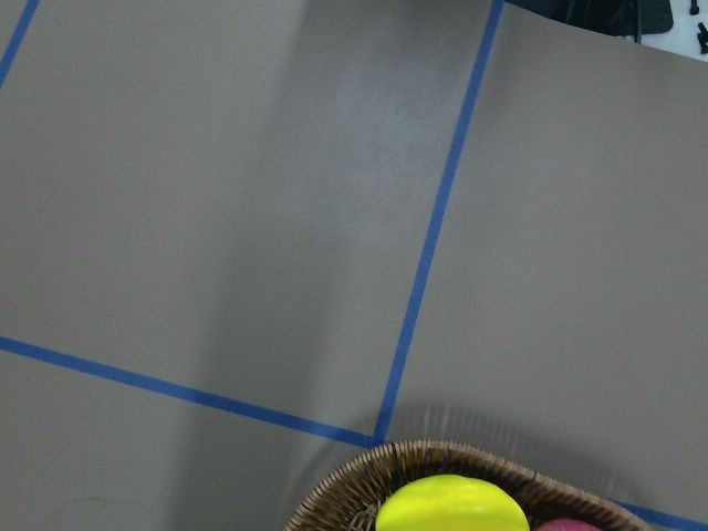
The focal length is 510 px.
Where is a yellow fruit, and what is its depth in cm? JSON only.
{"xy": [446, 502], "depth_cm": 35.2}
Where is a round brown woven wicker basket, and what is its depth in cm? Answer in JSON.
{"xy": [345, 502], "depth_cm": 37.7}
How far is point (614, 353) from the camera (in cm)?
42.4
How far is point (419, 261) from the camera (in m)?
0.431
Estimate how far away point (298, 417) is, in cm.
41.1
